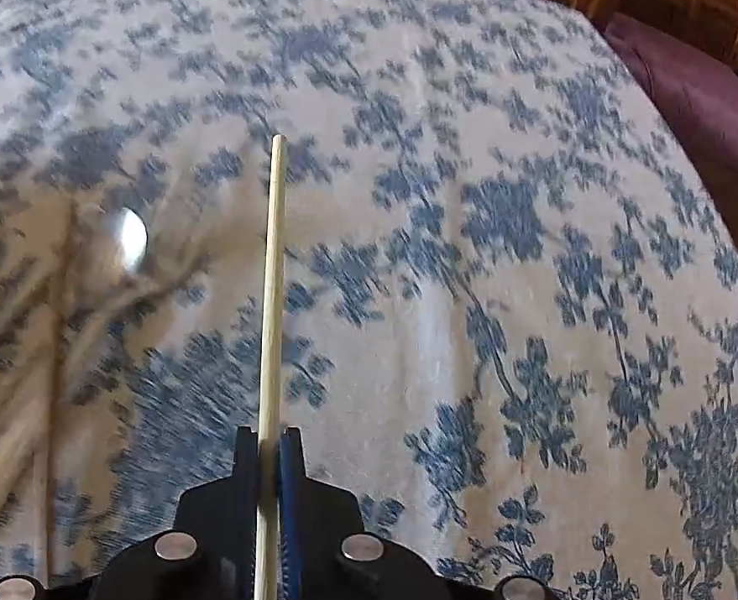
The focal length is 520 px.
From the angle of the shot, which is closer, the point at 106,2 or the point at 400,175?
the point at 400,175

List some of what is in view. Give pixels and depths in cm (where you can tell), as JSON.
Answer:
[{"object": "pale chopstick", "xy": [272, 273]}, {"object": "blue-flowered cloth", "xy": [523, 222], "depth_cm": 26.7}, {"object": "dark chopstick", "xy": [55, 357], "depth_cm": 17.4}, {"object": "purple cushioned bench", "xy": [724, 122]}]

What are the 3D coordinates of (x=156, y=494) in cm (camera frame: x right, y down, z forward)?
(-6.8, 6.5, 15.2)

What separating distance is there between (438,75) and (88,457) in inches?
13.31

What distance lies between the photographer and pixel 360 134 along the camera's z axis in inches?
11.49

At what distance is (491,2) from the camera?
1.689ft

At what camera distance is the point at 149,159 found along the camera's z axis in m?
0.25

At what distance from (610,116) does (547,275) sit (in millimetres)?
224

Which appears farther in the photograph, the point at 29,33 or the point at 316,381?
the point at 29,33

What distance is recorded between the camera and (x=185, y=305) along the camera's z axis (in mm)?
200

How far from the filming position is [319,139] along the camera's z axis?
11.16 inches

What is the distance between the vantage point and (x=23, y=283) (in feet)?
0.63

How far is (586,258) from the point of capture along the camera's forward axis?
26.0 cm

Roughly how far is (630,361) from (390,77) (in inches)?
9.63

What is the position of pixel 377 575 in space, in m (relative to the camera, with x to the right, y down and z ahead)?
(0.003, 0.043, 0.073)

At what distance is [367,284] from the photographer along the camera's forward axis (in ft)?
0.73

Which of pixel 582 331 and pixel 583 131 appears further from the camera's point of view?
pixel 583 131

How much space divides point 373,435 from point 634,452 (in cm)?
11.5
